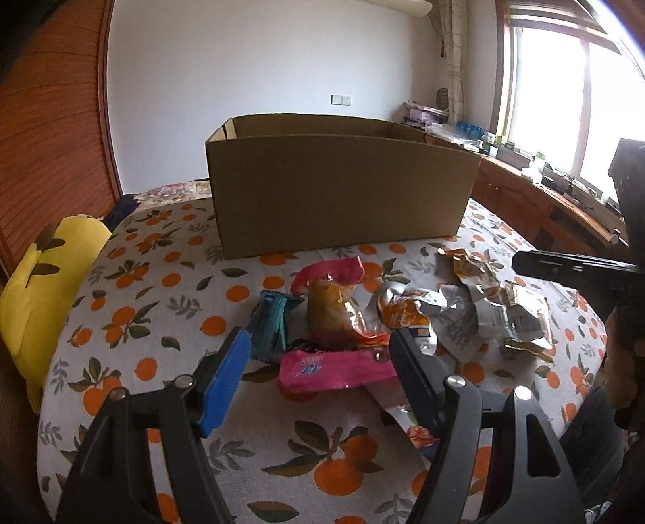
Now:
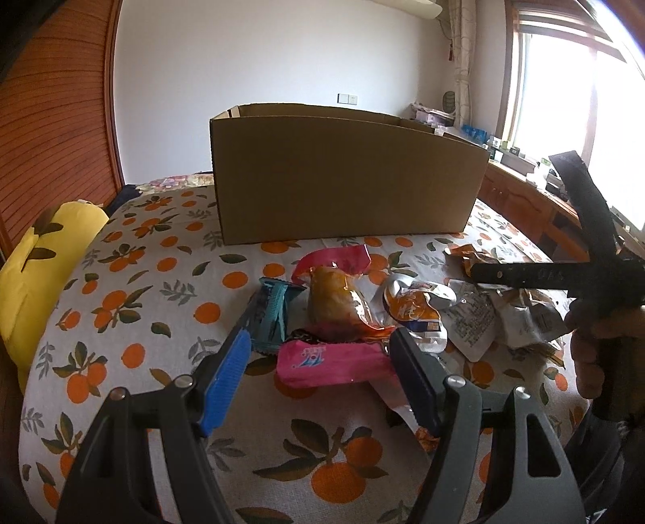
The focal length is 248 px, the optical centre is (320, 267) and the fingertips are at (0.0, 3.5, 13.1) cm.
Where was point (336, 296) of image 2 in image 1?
[331, 309]
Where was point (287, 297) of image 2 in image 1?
[286, 309]
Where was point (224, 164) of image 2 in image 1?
[222, 184]
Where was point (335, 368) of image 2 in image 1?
[332, 374]
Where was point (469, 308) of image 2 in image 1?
[459, 312]
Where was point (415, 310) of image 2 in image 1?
[406, 317]
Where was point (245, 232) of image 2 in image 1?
[245, 246]
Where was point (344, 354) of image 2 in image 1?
[340, 361]
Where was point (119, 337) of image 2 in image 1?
[131, 352]
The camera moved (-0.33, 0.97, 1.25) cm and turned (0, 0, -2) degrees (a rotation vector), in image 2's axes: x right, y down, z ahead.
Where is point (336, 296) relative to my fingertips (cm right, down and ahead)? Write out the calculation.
Same point in image 1: (331, 309)
Lens distortion: small
With the camera's turn undone = (331, 309) rotated by (0, 0, 2) degrees = (330, 309)
Disparity in y = 309 − 296 = 13 px
Pixels from centre = 309 − 267 = 42 px
Depth = (focal length × move down − pixels from centre × move ahead) / disparity = (248 × 0.97 − 42 × 1.25) / 13 = (240.56 − 52.5) / 13 = 188.06 / 13 = 14.5 cm
Right of the camera = (x − centre x) × depth / focal length = (336 − 320) × 14.5 / 248 = 0.9 cm
Down from the camera = (y − centre y) × depth / focal length = (296 − 267) × 14.5 / 248 = 1.7 cm
From the fingertips = (right, down, depth) − fingertips = (0.9, 1.7, 14.5) − (0.0, 3.5, 13.1) = (0.9, -1.8, 1.4) cm
Between the fingers? no
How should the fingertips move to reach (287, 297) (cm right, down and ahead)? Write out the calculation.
Same point in image 1: (286, 309)
Lens distortion: small
With the camera's turn undone = (286, 309) rotated by (0, 0, 2) degrees = (285, 308)
Disparity in y = 308 − 297 = 11 px
Pixels from centre = 308 − 267 = 41 px
Depth = (focal length × move down − pixels from centre × move ahead) / disparity = (248 × 0.97 − 41 × 1.25) / 11 = (240.56 − 51.25) / 11 = 189.31 / 11 = 17.2 cm
Right of the camera = (x − centre x) × depth / focal length = (287 − 320) × 17.2 / 248 = -2.3 cm
Down from the camera = (y − centre y) × depth / focal length = (297 − 267) × 17.2 / 248 = 2.1 cm
From the fingertips = (right, down, depth) − fingertips = (-2.3, 2.1, 17.2) − (0.0, 3.5, 13.1) = (-2.3, -1.4, 4.1) cm
Between the fingers? no
